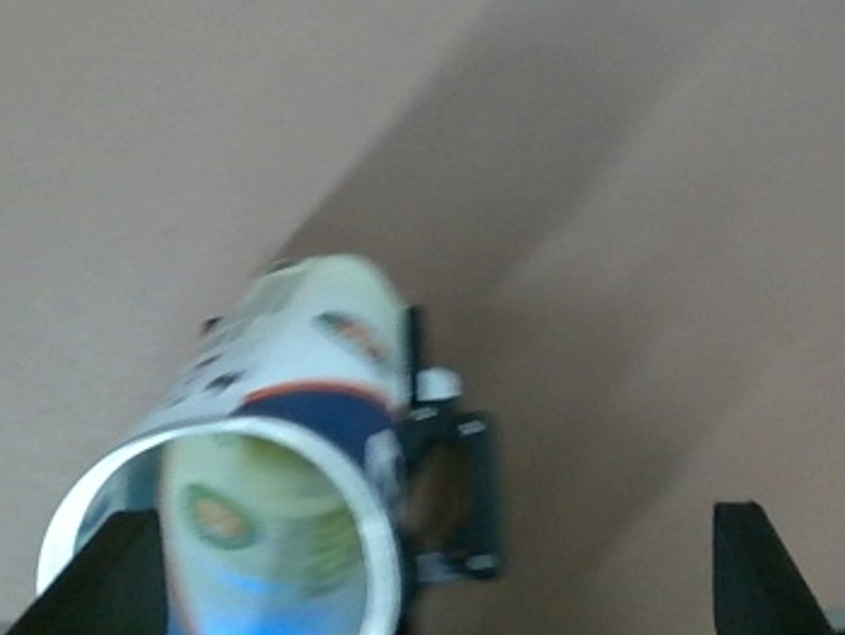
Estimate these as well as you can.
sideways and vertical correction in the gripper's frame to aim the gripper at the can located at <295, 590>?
41 mm to the left / 52 mm down
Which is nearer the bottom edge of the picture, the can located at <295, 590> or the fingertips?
the can located at <295, 590>
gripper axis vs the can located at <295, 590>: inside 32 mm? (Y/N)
N
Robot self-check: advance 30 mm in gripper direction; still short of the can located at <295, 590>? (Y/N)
Y
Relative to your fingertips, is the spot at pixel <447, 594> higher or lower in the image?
lower
